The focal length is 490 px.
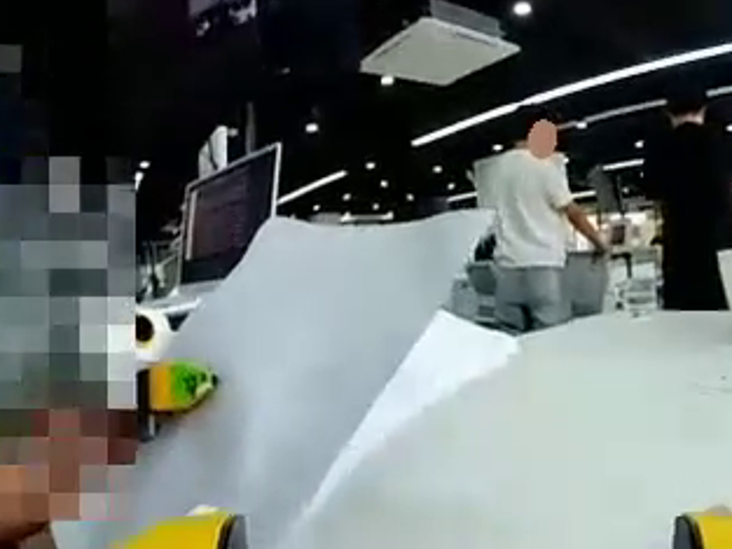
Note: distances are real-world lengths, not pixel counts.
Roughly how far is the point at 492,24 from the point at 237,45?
2890mm

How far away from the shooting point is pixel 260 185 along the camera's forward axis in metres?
0.826

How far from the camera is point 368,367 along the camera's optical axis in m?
0.221

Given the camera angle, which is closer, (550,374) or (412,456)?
(412,456)

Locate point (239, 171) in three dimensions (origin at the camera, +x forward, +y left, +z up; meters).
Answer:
(0.875, 0.235, 0.187)

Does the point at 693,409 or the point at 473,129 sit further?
the point at 473,129

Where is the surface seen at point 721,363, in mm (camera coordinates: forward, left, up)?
(508, -452, -113)

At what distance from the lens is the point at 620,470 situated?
0.972 ft

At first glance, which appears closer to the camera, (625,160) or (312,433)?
(312,433)

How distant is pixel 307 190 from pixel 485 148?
2.054 m

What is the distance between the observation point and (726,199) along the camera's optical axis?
1549 mm

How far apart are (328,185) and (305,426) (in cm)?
549.9

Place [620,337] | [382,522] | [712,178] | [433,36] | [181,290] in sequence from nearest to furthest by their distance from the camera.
[382,522]
[620,337]
[181,290]
[712,178]
[433,36]

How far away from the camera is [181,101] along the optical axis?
90.3 centimetres

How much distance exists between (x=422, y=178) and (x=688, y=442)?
520.9cm

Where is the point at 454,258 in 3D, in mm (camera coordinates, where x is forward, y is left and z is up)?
(248, -45, 8)

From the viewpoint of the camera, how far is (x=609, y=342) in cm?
76.4

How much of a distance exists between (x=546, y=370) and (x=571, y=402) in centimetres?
16.7

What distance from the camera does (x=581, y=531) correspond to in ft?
0.763

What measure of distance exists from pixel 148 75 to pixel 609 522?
3.501 ft

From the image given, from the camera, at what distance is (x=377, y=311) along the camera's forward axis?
9.80 inches

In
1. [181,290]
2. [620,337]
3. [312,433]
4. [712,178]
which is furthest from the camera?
[712,178]

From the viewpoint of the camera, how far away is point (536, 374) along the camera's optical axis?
625mm
